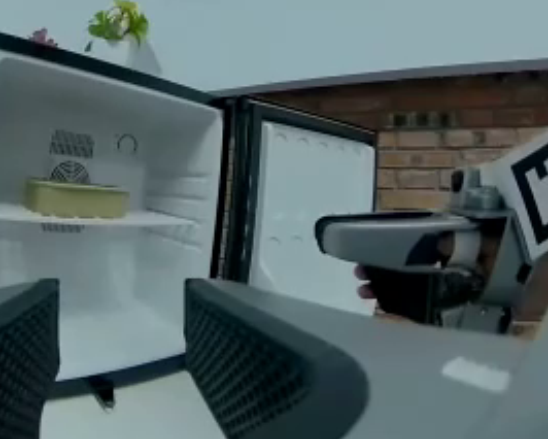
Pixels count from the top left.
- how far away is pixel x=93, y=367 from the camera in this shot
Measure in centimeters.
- approximately 39.5 centimeters
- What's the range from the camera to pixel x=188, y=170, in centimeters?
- approximately 55.1 centimeters
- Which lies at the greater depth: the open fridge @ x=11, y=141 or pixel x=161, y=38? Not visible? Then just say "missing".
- pixel x=161, y=38
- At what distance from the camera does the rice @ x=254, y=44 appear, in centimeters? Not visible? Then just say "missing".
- missing
